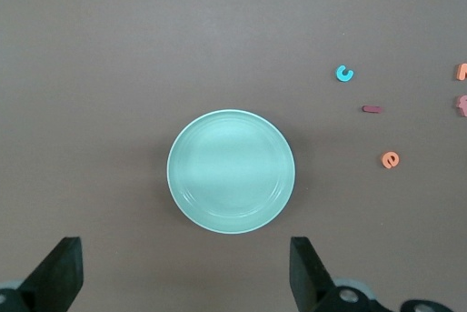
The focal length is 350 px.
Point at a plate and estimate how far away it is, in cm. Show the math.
Location: (231, 166)
Endpoints: (167, 171), (294, 171)
Apparent size = 294 - 167 = 127 px
Actual size ≈ 19.6 cm
Distance from the camera = focal length × actual size / apparent size = 350 × 19.6 / 127 = 54.0 cm
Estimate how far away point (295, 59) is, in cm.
54.3
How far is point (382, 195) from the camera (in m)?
0.560
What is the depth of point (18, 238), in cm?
59.7
